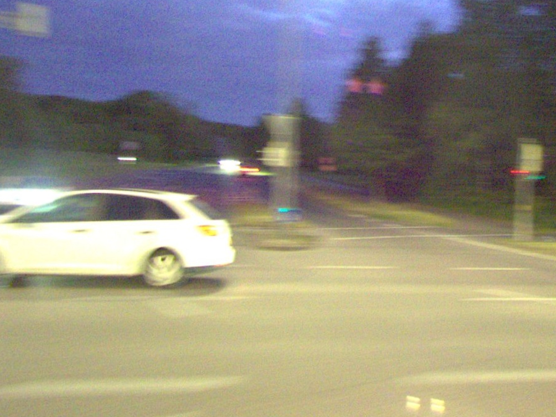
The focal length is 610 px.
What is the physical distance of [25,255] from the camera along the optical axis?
914 centimetres

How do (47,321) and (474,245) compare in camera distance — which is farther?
(474,245)

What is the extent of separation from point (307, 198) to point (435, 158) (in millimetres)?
10249

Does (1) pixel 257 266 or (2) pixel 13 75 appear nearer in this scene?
(1) pixel 257 266

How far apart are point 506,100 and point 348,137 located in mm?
9588

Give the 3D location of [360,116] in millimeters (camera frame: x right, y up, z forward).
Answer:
(4924, 5268, 36097)

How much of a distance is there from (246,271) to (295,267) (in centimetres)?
107

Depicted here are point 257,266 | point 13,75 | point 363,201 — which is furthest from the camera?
point 13,75

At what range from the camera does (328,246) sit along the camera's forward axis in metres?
17.1

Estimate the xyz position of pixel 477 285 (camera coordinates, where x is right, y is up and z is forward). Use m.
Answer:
(3.33, -1.23, 9.86)

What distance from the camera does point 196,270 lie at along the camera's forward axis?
926cm

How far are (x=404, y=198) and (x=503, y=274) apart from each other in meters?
34.4

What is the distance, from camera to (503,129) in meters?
30.3

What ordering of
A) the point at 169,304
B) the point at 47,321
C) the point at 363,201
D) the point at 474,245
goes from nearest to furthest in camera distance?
the point at 47,321, the point at 169,304, the point at 474,245, the point at 363,201

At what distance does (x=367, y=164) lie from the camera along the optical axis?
3634cm

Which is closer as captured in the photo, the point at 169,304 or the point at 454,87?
the point at 169,304

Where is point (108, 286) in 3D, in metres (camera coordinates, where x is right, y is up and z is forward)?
(-2.42, -1.10, 9.40)

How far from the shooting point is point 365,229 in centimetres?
2438

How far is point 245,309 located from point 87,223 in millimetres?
2851

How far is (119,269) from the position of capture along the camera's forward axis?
9.21 meters

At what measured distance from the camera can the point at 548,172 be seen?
31.4m

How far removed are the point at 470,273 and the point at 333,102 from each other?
2773 cm

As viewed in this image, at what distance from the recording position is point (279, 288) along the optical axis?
369 inches
